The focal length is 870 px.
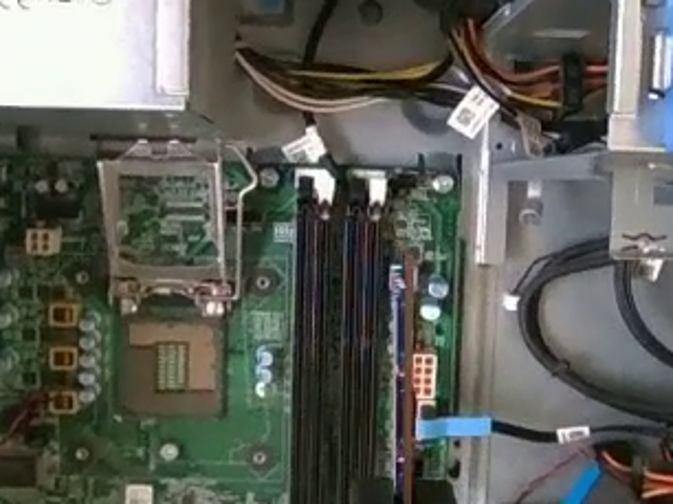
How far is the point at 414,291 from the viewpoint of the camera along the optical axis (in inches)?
14.14

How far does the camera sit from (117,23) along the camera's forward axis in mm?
214

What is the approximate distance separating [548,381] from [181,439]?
162 millimetres

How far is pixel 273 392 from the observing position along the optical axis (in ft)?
1.20

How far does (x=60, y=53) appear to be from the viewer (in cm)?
21.4

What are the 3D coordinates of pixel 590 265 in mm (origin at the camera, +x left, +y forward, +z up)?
(-108, 368, -6)

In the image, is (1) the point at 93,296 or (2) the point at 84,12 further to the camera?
(1) the point at 93,296

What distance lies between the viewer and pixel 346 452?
0.36m

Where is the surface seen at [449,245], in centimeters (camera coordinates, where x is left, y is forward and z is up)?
(-4.7, 36.3, 0.3)

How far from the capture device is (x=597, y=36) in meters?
0.30

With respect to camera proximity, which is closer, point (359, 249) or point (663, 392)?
point (359, 249)

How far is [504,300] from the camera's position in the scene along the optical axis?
14.92 inches

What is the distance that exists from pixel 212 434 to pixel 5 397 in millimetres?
88

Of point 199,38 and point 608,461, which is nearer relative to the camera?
point 199,38

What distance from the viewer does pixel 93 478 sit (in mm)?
366

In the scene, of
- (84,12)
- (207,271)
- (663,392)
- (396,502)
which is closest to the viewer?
(396,502)

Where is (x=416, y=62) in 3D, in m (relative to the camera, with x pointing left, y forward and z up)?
(-0.034, 0.365, 0.079)

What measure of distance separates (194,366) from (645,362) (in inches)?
7.81

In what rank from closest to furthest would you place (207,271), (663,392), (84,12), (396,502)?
(396,502) < (84,12) < (207,271) < (663,392)

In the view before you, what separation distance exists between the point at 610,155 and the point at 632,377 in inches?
7.58

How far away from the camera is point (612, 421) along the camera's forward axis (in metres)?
0.38

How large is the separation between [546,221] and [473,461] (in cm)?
11.1

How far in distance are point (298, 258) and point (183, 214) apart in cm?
5.1
